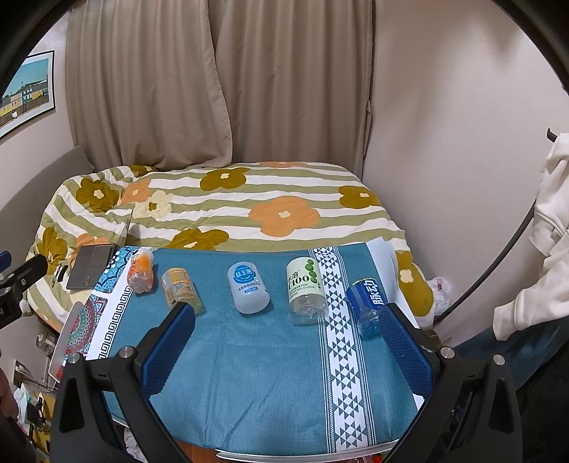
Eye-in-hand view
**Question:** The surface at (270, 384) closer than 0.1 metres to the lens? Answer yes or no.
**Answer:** no

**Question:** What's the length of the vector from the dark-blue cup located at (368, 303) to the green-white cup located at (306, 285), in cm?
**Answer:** 10.6 centimetres

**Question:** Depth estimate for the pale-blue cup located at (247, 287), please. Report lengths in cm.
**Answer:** 34.6 centimetres

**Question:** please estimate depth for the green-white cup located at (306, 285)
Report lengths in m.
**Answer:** 0.348 metres

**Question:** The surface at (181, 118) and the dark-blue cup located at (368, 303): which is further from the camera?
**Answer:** the surface at (181, 118)

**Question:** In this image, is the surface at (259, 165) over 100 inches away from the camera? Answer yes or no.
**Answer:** no

